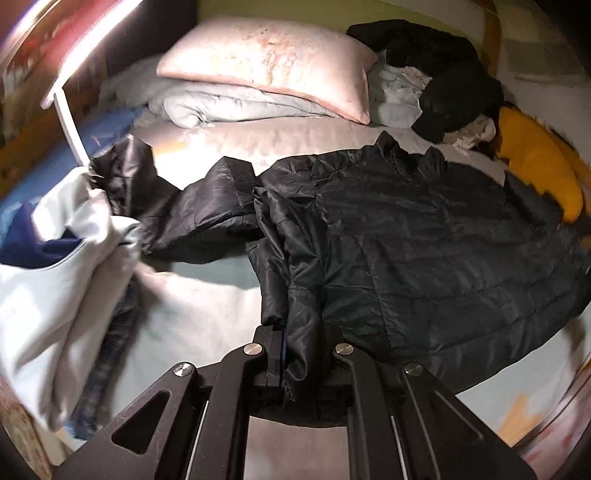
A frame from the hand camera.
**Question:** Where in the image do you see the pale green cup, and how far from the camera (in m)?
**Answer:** Not in frame.

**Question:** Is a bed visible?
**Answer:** Yes.

